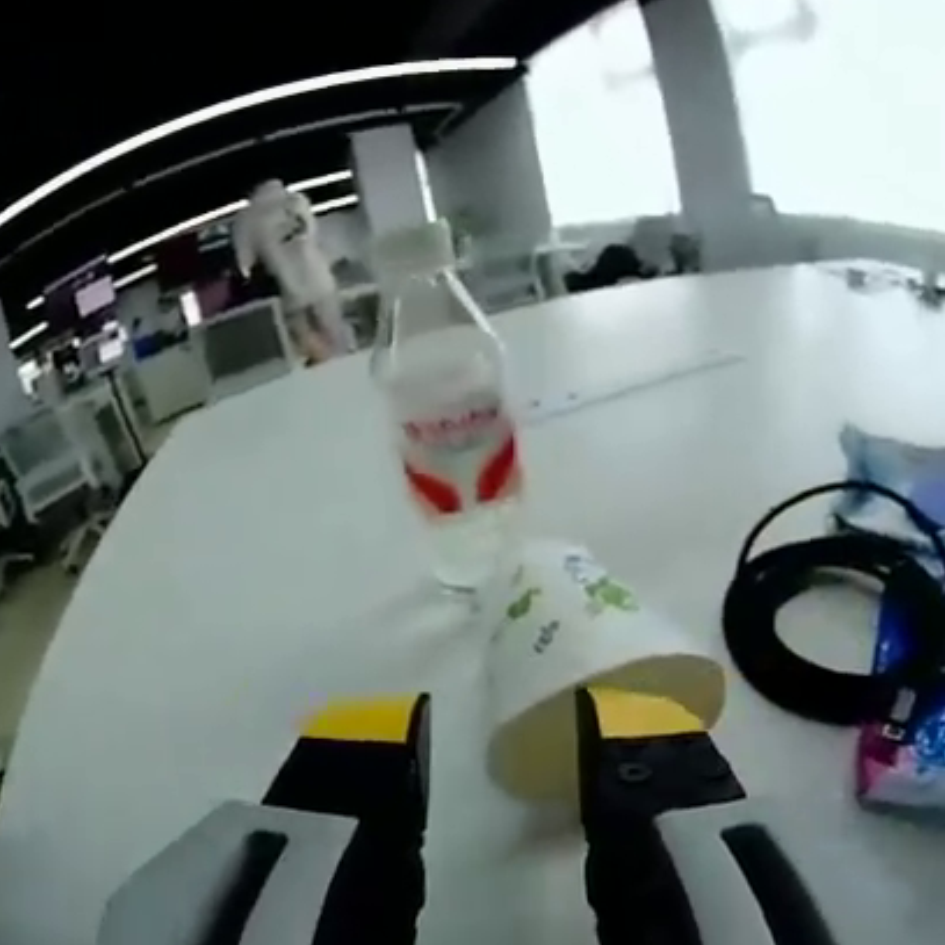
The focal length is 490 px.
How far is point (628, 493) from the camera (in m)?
0.306
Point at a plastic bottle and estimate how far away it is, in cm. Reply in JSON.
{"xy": [435, 354], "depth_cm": 17.8}
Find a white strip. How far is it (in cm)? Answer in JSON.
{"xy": [282, 91], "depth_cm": 261.6}
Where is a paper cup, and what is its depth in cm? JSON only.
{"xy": [565, 630], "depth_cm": 13.7}
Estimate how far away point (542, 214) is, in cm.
406.7
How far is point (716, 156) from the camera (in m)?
2.235
